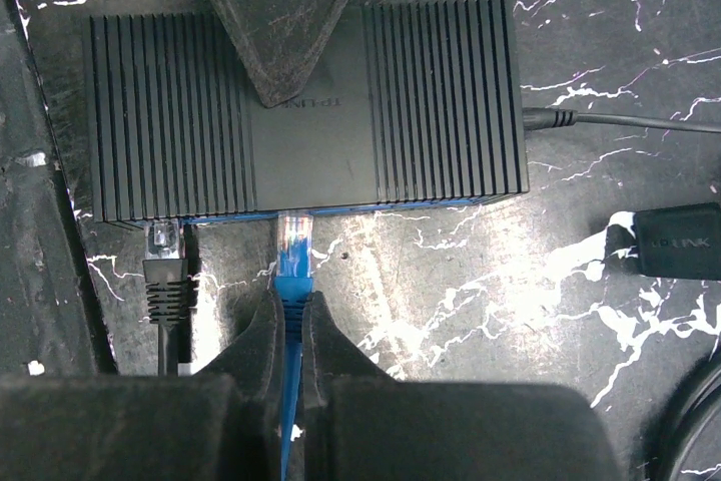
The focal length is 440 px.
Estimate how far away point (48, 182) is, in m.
0.161
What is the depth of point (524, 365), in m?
0.166
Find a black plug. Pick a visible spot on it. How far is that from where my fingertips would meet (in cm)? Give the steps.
Where the fingertips would meet: at (295, 300), depth ≈ 14.9 cm
Black plug: at (679, 230), depth ≈ 15.1 cm
Ahead = object depth - fingertip depth = 15.1 - 14.9 = 0.2 cm
Right of the fingertips ≈ 13.5 cm
Down from the fingertips ≈ -2.4 cm
Distance = √(ahead² + right² + down²) = √(0.2² + 13.5² + (-2.4)²) = 13.7 cm
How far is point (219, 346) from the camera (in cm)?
16.0
